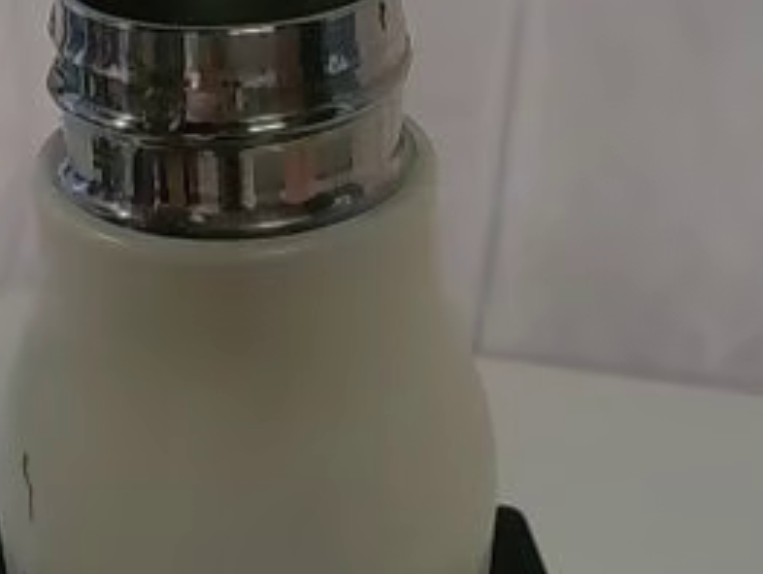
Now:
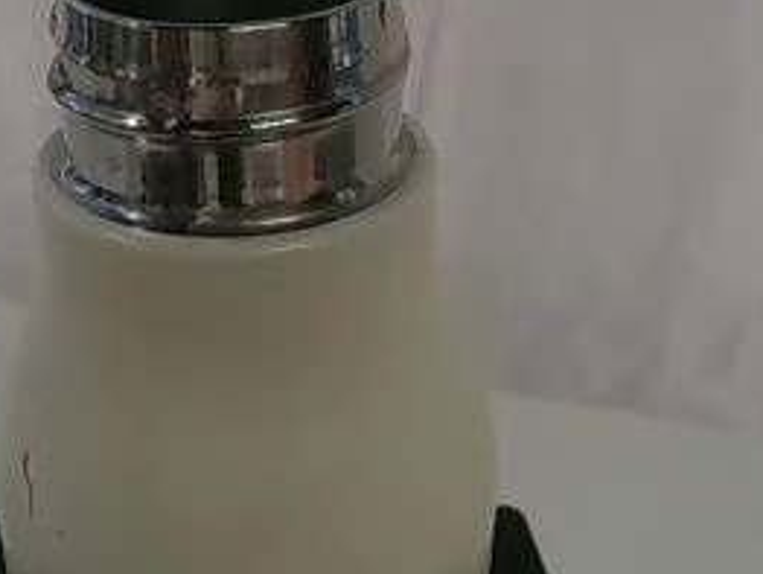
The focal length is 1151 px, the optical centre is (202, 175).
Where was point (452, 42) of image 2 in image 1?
[537, 38]
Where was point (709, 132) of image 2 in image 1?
out of view
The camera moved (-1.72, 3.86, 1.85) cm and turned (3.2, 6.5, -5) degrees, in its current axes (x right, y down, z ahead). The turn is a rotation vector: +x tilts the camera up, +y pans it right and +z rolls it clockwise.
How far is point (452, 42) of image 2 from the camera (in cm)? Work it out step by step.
Match in image 1: (537, 38)
Lens distortion: small
Corrected for the turn = (537, 38) rotated by (-3.2, -6.5, 5) degrees = (406, 129)
Disparity in y = 129 − 42 = 87 px
Pixels from centre = 129 − 175 = -46 px
Depth = (focal length × move down − pixels from centre × move ahead) ÷ disparity = (1151 × 3.86 − (-46) × 1.85) ÷ 87 = (4442.86 − (-85.1)) ÷ 87 = 4527.96 ÷ 87 = 52.0 cm
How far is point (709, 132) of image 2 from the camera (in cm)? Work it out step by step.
Match in image 1: out of view, so can't triangulate
Depth by eye ≈ 50.0 cm
